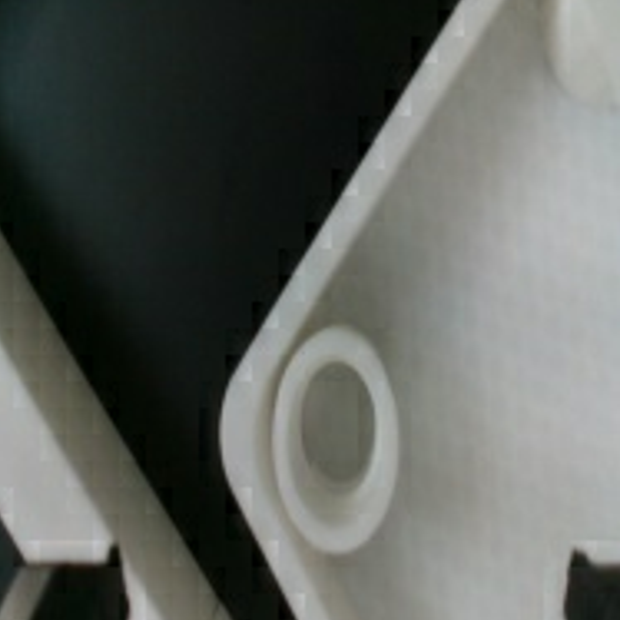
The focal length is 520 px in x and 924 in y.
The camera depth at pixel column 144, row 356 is seventeen centimetres.
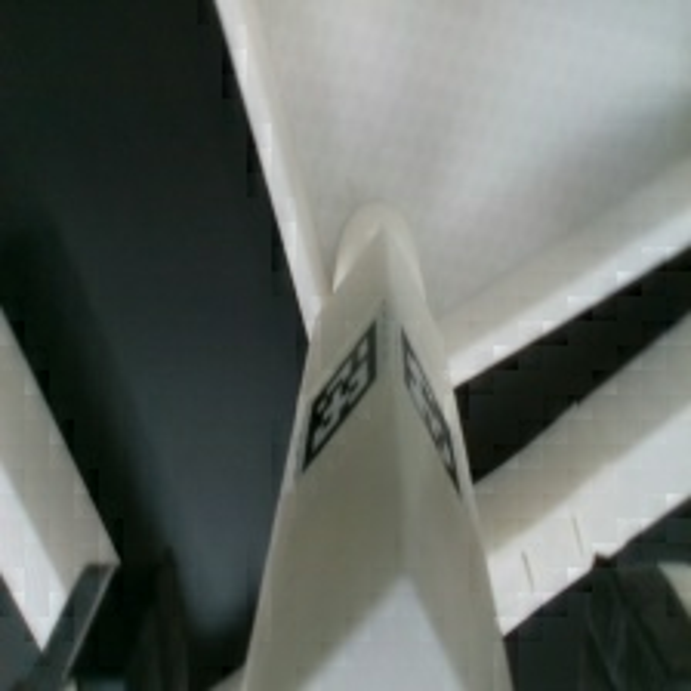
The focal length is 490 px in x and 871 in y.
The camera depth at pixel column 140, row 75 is nineteen centimetres.
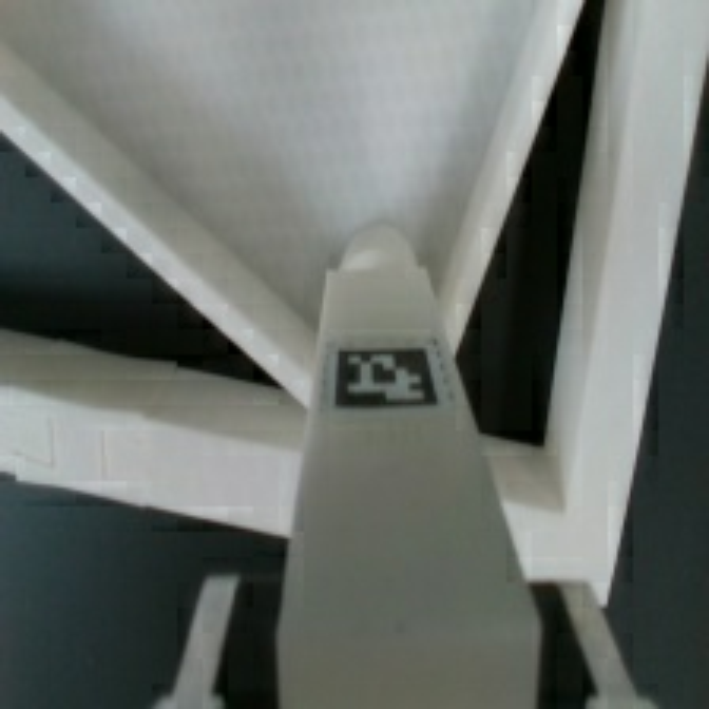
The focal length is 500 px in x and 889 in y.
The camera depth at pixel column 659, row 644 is twenty-one centimetres.
